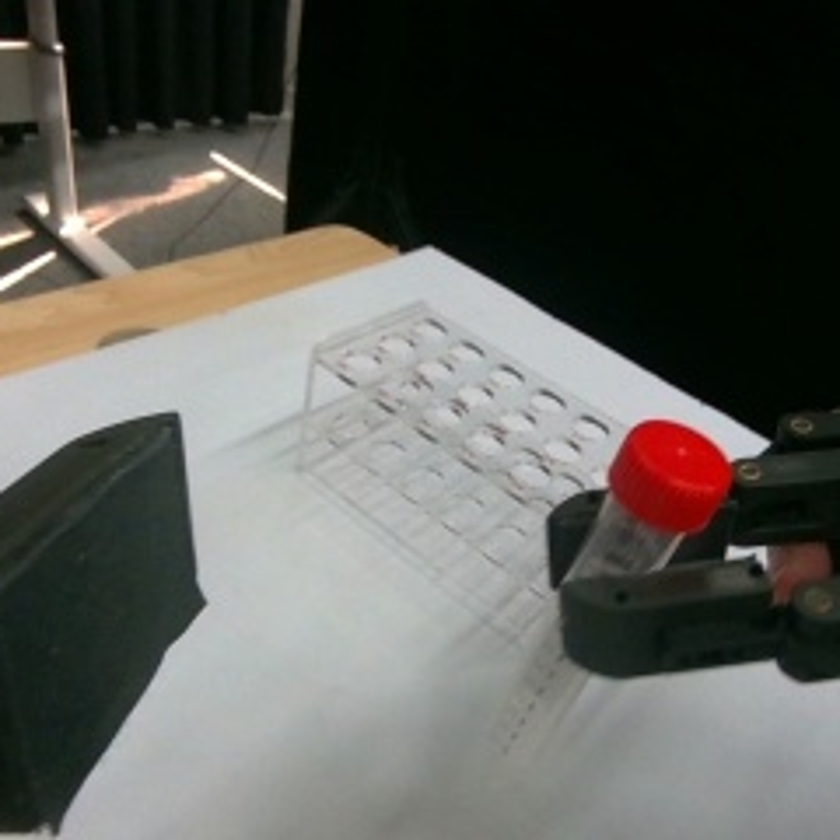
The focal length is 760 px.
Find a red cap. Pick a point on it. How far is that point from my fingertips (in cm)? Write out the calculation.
Where the fingertips would meet: pixel (530, 472), depth: about 11.4 cm
Red cap: pixel (670, 467), depth: about 13.7 cm
Ahead = object depth - fingertip depth = 13.7 - 11.4 = 2.3 cm
Right of the fingertips: about 2.7 cm
Down from the fingertips: about 0.1 cm
Straight-line distance = sqrt(ahead^2 + right^2 + down^2) = sqrt(2.3^2 + 2.7^2 + 0.1^2) = 3.5 cm
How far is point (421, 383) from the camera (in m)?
0.34
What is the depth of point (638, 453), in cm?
13.9
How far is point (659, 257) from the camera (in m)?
1.09
